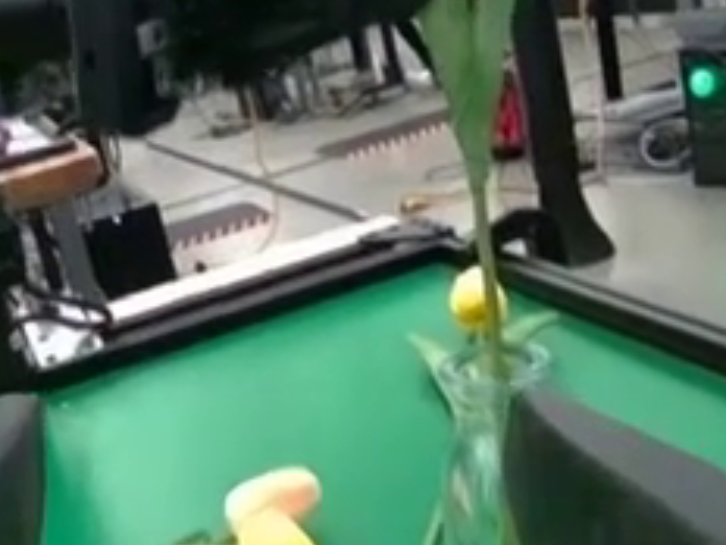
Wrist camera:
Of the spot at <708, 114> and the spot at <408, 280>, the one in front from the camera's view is the spot at <408, 280>.
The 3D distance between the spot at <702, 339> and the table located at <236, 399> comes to twenty-eight centimetres.
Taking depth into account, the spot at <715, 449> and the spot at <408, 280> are thirty-four centimetres apart.
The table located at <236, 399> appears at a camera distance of sixty-six centimetres.
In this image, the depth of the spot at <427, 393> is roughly sixty-two centimetres.
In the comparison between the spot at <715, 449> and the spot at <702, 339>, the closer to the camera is the spot at <715, 449>.
